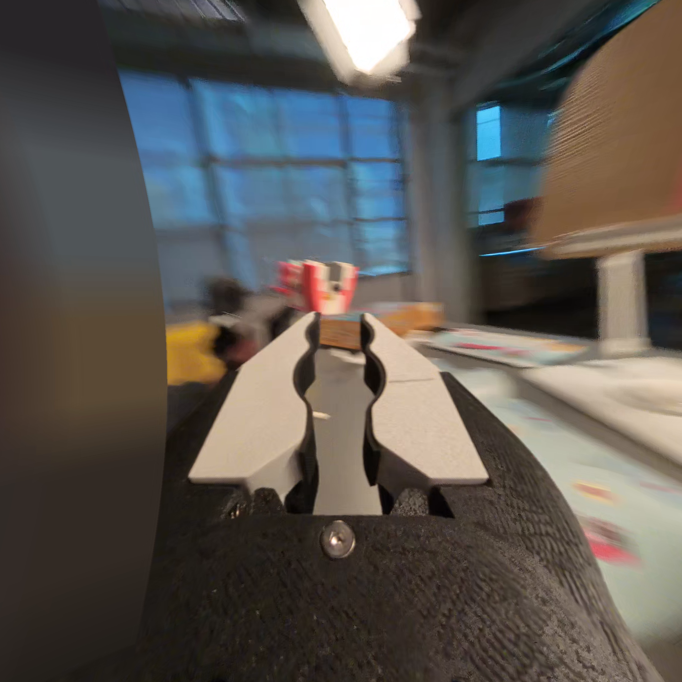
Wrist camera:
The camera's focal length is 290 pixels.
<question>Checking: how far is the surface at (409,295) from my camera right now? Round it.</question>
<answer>3.88 m</answer>
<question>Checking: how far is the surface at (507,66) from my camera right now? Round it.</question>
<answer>2.55 m</answer>
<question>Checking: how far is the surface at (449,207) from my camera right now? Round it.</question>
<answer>3.53 m</answer>
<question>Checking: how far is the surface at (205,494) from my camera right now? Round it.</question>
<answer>0.06 m</answer>
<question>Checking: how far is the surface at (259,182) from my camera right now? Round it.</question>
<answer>3.04 m</answer>
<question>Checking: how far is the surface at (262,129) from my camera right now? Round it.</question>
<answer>2.96 m</answer>
